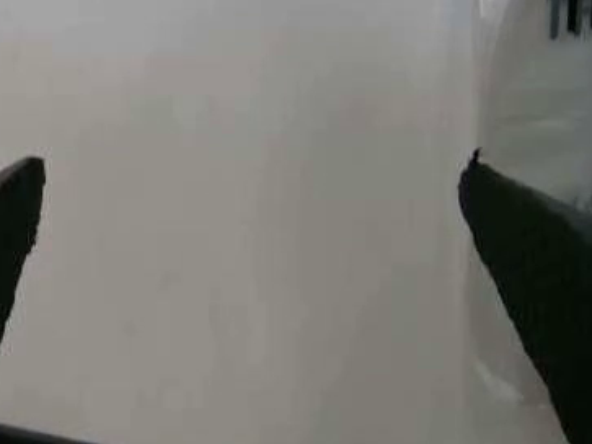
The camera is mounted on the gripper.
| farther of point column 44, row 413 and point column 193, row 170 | point column 44, row 413 |
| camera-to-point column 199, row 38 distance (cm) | 50.5 |
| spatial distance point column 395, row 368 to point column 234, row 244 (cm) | 18.9 |
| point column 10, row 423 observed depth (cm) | 67.8 |
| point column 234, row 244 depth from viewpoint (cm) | 55.9 |
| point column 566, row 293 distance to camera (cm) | 10.4 |
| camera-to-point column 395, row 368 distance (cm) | 57.3 |
